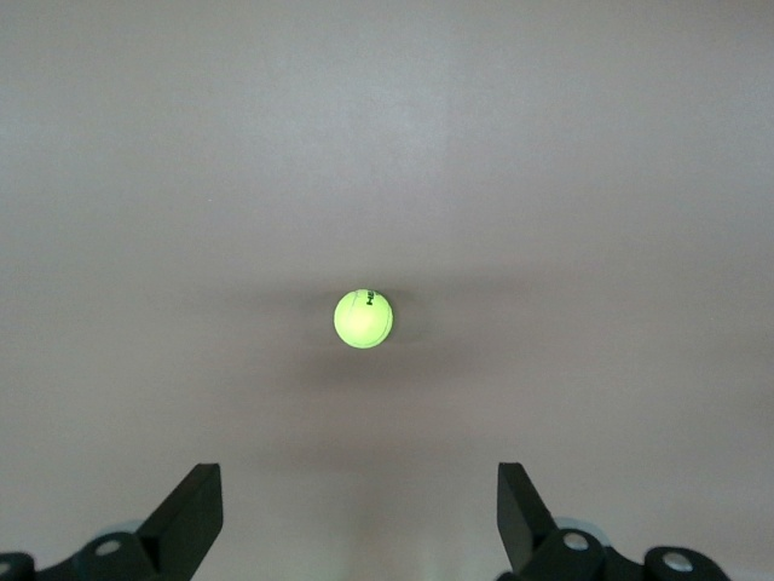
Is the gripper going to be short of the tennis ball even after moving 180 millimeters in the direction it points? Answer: Yes
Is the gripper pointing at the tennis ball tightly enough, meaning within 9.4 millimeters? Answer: No
